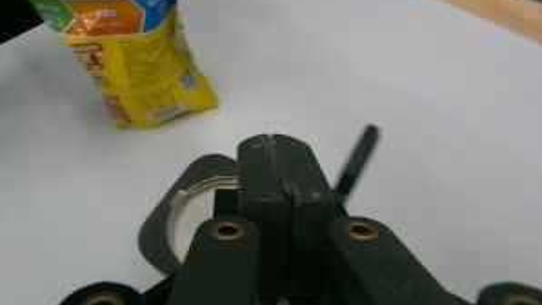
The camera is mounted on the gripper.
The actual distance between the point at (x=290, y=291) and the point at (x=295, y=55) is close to 33.3cm.
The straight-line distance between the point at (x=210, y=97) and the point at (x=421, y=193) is 18.8cm.
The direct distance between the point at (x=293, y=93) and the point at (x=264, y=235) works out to 28.8cm.
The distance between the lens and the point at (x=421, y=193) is 29.2cm.
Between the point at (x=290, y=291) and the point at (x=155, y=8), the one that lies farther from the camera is the point at (x=155, y=8).
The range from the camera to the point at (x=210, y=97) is 34.8cm.
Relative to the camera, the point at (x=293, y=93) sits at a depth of 36.3cm.
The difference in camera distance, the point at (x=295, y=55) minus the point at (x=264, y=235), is 30.9cm.
